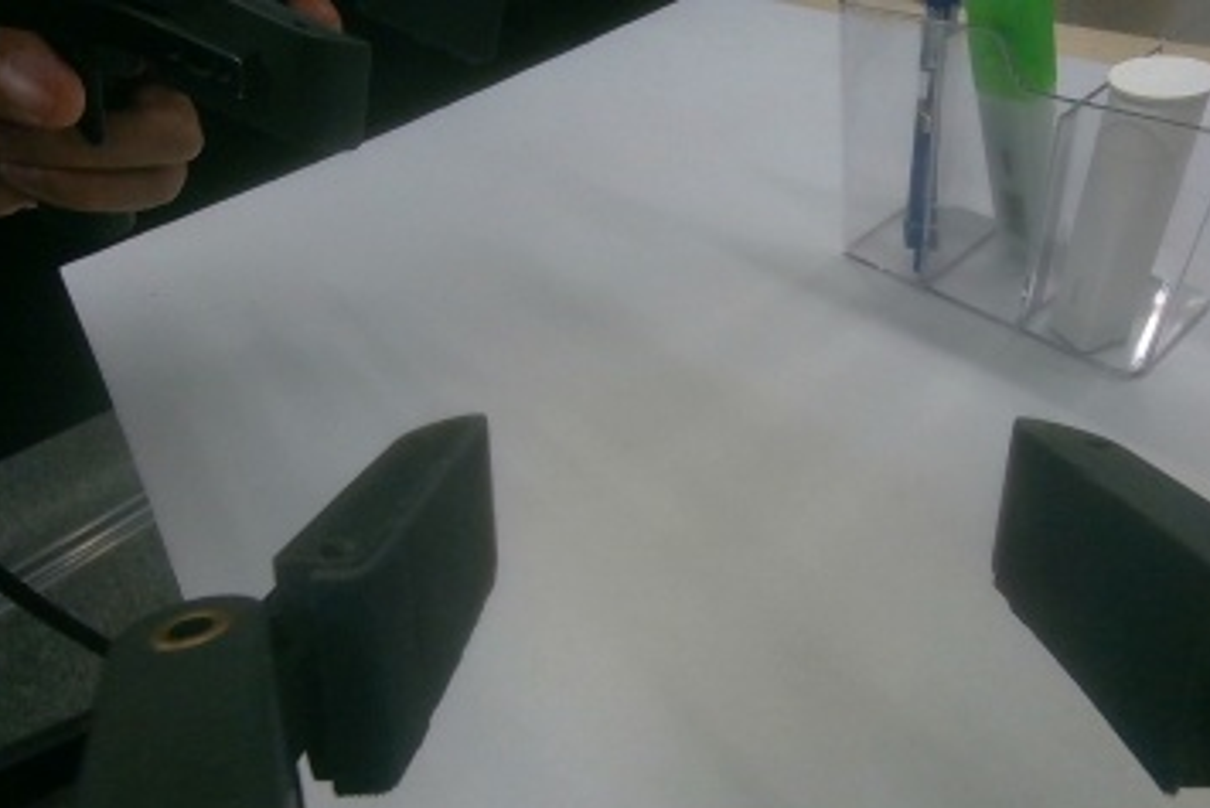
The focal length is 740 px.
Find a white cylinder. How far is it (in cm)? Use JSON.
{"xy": [1163, 86], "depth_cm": 19.4}
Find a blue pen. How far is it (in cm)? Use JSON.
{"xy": [921, 236], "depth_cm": 27.6}
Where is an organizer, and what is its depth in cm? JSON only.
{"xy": [1068, 209], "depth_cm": 22.3}
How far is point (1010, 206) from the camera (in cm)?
23.8
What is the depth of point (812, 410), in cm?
25.5
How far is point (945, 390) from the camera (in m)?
0.25
